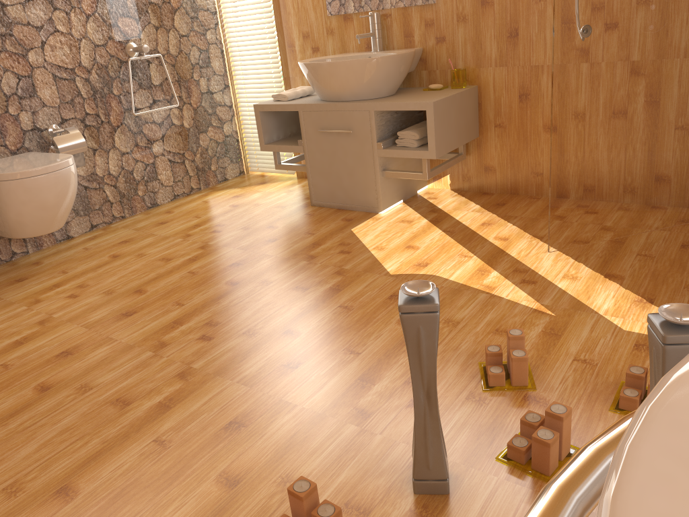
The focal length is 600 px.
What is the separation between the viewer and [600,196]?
233 centimetres

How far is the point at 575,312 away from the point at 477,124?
4.88ft

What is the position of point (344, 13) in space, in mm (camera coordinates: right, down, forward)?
(-2, -1386, 3381)

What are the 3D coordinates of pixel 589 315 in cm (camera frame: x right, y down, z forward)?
(79, 18, 192)

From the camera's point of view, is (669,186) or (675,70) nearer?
(675,70)

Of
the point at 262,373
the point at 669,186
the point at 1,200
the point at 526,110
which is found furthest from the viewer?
the point at 526,110

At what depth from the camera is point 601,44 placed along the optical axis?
2.11m

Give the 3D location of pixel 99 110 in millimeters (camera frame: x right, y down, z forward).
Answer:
(-1359, -822, 3306)

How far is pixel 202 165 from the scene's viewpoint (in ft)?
13.0

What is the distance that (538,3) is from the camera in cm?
277

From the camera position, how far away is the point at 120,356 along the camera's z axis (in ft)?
6.58

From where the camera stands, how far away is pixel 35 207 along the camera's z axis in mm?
2652

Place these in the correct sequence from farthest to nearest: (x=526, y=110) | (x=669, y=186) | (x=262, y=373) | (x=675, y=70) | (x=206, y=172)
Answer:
(x=206, y=172), (x=526, y=110), (x=669, y=186), (x=675, y=70), (x=262, y=373)

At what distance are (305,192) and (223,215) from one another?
1.78ft

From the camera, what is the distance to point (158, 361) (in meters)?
1.94

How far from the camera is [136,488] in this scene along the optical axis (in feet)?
4.61

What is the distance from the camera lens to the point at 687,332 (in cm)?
93

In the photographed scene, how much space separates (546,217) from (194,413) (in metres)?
1.89

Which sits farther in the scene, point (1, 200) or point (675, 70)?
point (1, 200)

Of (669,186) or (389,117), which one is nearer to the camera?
(669,186)

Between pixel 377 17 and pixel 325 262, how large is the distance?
1.48 m

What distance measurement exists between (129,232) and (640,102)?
8.42ft

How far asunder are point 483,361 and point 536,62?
1759 millimetres
